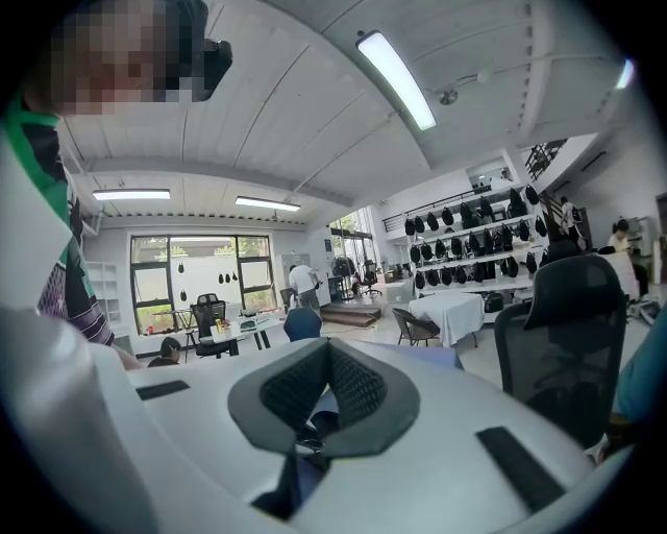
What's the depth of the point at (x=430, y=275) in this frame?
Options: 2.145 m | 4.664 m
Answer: 2.145 m
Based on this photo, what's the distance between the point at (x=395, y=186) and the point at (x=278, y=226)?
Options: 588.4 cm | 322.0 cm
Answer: 322.0 cm
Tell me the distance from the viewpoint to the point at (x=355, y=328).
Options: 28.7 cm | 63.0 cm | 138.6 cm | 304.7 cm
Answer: 304.7 cm
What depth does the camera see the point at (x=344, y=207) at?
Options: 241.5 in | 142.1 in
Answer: 142.1 in
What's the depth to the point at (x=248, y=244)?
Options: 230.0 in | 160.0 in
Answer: 160.0 in
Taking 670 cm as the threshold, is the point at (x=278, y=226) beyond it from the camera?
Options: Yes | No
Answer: No
